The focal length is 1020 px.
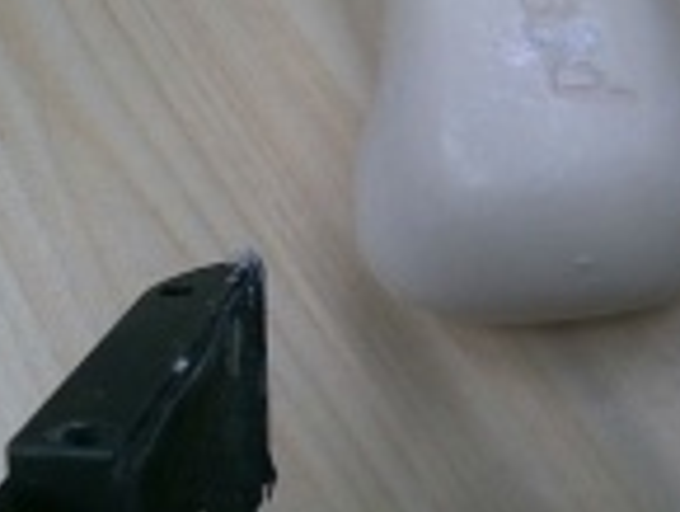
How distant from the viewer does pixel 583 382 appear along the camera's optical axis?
141 mm

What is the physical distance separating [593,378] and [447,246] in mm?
33

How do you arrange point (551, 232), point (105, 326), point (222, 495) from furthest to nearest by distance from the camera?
point (105, 326) > point (551, 232) > point (222, 495)

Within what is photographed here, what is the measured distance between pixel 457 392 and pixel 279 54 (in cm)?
6.0

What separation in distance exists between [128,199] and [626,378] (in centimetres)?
7.7

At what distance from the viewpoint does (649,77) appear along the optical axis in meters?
0.122

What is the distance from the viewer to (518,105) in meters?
0.122

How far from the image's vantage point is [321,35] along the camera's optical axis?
0.162m

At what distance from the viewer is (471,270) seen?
0.124 m

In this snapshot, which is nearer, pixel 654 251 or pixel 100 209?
pixel 654 251

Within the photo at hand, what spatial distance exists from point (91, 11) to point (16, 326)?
52 mm

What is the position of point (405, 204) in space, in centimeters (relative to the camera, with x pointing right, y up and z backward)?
(0.8, 0.6, -12.6)

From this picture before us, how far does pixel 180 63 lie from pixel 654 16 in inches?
2.92

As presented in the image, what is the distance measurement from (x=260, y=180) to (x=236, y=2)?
1.24 inches

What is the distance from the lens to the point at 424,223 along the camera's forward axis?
0.410 ft

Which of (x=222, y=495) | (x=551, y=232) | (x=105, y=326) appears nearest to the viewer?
(x=222, y=495)

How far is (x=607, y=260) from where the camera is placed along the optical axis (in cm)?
12.1

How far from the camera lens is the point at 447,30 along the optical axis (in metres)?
0.128

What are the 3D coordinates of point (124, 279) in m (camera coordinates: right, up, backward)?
(-0.030, -0.003, -0.152)

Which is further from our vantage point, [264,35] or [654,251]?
[264,35]

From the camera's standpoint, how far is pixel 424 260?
126 mm

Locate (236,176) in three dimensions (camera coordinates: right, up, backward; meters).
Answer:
(-0.015, 0.012, -0.156)
